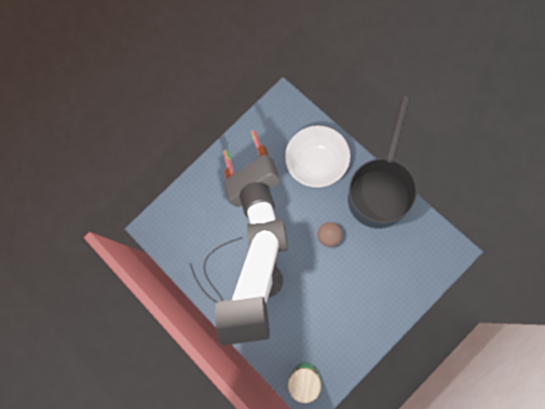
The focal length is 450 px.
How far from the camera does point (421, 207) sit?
123.4cm

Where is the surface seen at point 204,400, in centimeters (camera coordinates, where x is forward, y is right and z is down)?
(180.8, -27.5, 79.5)

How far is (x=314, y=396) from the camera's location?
1.00m

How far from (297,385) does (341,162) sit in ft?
1.96

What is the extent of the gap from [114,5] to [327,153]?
1614 mm

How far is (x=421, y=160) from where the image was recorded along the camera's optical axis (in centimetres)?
196.6

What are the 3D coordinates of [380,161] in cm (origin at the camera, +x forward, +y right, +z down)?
(119.2, 28.2, -11.2)

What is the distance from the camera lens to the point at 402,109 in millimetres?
1181

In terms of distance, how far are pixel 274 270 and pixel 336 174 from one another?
1.099 feet

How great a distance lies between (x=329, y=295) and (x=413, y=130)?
1086 mm

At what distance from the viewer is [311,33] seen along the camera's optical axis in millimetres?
2162

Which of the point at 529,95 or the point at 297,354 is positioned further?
the point at 529,95

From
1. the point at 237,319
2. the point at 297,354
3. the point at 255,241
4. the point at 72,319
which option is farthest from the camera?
the point at 72,319

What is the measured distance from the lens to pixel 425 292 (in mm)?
1179

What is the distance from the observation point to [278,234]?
92.6 centimetres

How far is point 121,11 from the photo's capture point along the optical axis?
229.1 centimetres

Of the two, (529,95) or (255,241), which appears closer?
(255,241)

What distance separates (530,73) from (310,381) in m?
1.74

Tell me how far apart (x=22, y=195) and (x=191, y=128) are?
841 millimetres

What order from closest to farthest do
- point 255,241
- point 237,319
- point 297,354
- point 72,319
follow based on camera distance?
point 237,319
point 255,241
point 297,354
point 72,319

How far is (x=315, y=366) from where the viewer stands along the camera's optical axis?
1149 millimetres

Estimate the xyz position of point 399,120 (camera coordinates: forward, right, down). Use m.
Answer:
(1.180, 0.328, -0.216)

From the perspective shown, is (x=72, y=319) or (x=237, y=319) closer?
(x=237, y=319)
